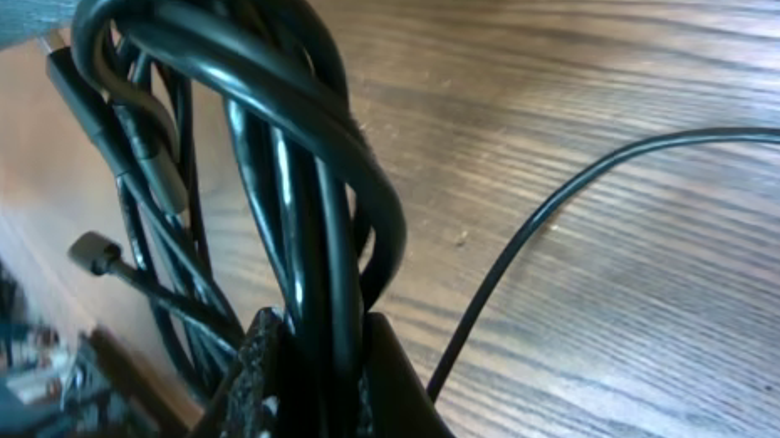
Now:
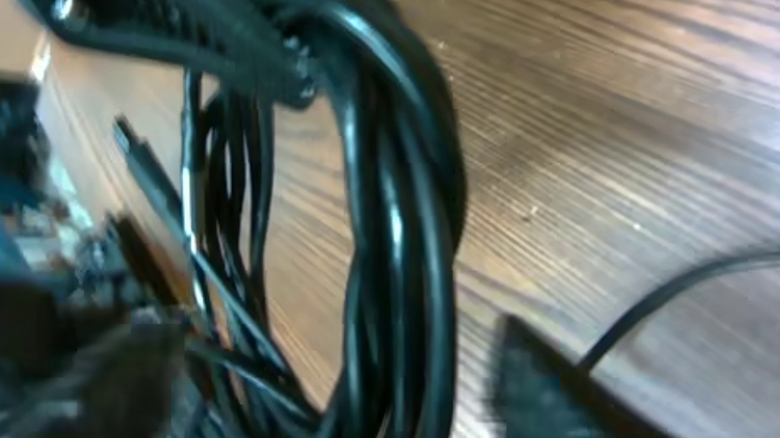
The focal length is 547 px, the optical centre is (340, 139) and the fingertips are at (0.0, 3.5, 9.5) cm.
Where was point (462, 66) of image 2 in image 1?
[369, 113]
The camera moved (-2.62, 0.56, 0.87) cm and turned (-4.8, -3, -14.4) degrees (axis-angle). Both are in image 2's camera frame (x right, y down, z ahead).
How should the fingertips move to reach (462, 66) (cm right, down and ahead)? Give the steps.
In image 1: (369, 113)
Lens distortion: small
Corrected for the turn = (369, 113) rotated by (4.8, 3, 14.4) degrees = (409, 79)
Parallax in x = 409 - 462 = -53 px
Pixels from centre = 409 - 340 = 69 px
Depth = (focal length * move right - pixels from centre * move ahead) / parallax = (547 * (-2.62) - 69 * 0.87) / (-53) = (-1433.14 - 60.03) / (-53) = -1493.17 / (-53) = 28.2 cm
Right of the camera = (x - centre x) * depth / focal length = (462 - 340) * 28.2 / 547 = 6.3 cm
Down from the camera = (y - centre y) * depth / focal length = (66 - 139) * 28.2 / 547 = -3.8 cm
From the fingertips = (right, down, depth) - fingertips = (6.3, -3.8, 28.2) - (0.0, 3.5, 9.5) = (6.3, -7.3, 18.7) cm
If I closed now, would that point be between the fingertips? no
